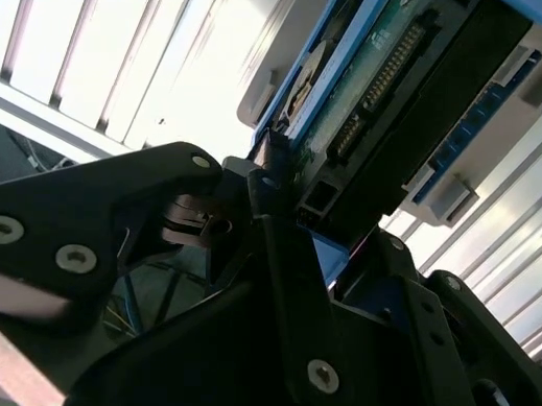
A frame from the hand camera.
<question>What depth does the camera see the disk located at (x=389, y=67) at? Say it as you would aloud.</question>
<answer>ten centimetres</answer>
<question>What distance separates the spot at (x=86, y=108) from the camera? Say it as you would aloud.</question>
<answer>thirty-four centimetres</answer>
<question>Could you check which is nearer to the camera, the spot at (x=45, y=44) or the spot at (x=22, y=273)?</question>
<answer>the spot at (x=22, y=273)</answer>
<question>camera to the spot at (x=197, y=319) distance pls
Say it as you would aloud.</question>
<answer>eight centimetres</answer>
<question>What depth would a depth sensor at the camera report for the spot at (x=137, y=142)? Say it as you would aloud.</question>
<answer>thirty-five centimetres</answer>
